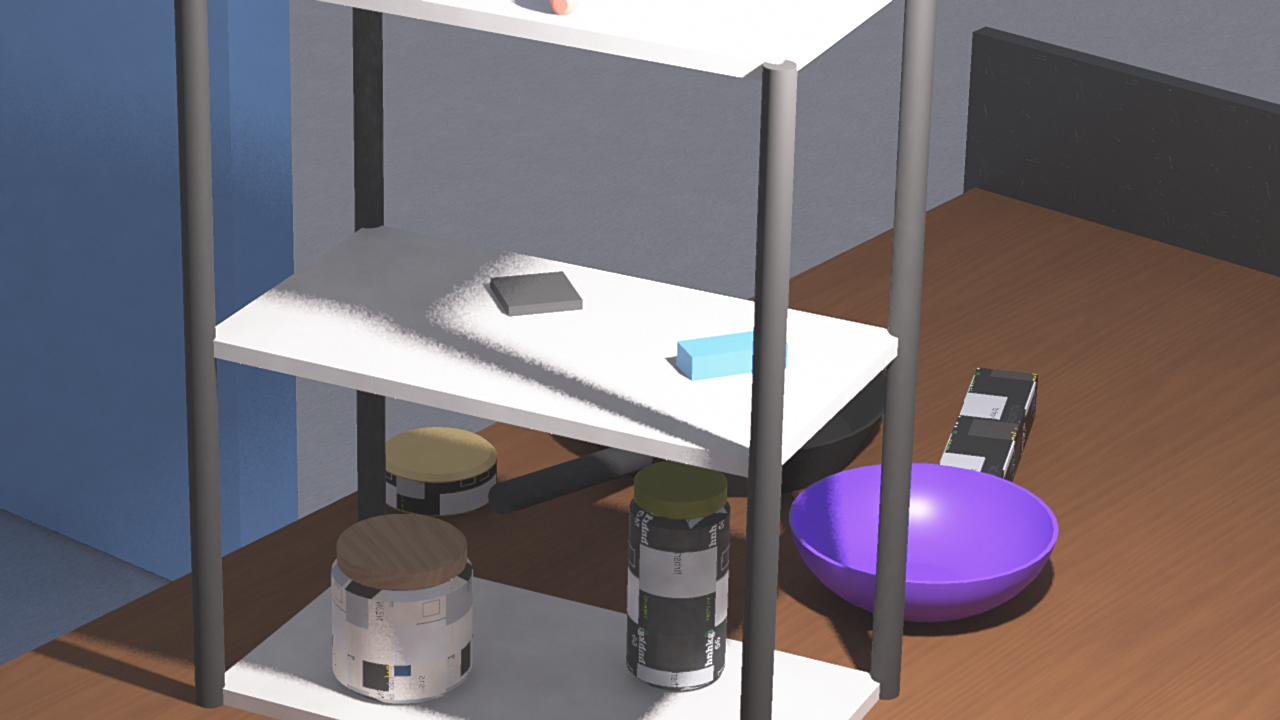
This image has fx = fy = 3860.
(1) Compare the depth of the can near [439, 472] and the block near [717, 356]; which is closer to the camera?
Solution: block
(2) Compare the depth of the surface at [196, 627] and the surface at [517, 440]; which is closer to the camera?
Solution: surface at [196, 627]
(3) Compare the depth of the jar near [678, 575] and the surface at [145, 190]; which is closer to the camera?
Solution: jar near [678, 575]
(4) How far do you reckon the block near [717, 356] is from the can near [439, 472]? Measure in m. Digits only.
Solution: 0.43
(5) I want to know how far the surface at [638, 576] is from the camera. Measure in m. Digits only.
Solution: 2.44
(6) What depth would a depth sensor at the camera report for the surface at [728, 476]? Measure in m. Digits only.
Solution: 2.73
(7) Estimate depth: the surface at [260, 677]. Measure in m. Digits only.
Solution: 2.47
